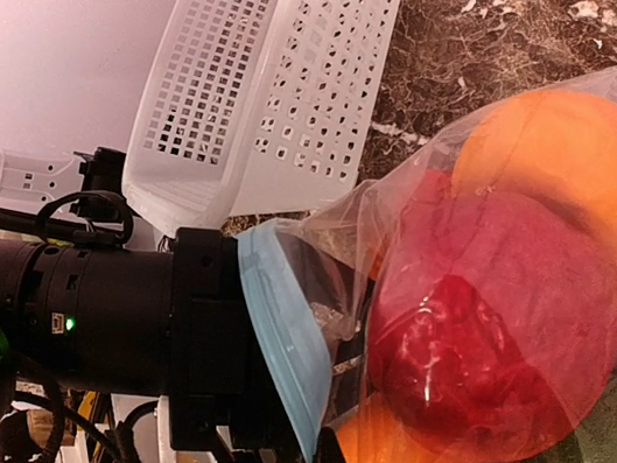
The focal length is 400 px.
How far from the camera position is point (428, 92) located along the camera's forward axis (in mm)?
222

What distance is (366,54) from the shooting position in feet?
0.739

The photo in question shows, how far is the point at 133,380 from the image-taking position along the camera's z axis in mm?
119

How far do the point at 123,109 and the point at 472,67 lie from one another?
0.589 metres

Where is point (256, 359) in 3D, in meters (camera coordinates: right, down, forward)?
(-0.015, 0.037, 0.111)

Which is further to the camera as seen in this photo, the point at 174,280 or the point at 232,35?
the point at 232,35

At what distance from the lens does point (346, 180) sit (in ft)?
0.799

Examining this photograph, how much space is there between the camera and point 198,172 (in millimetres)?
389

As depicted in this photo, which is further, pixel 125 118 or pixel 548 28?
pixel 125 118

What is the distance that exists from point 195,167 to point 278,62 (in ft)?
0.803

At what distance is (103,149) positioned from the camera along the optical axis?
42.5 cm

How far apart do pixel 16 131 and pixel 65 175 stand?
11.27 inches

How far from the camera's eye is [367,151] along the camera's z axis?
0.837ft

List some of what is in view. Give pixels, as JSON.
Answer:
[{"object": "zip-top bag", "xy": [414, 205]}, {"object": "fake food", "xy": [507, 299]}, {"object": "round red pc", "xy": [472, 346]}]

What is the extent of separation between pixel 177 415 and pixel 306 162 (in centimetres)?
14.3

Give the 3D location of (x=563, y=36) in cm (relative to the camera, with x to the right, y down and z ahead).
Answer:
(12.8, -9.9, 15.6)

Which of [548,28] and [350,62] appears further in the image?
[350,62]

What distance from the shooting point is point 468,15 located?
8.06 inches
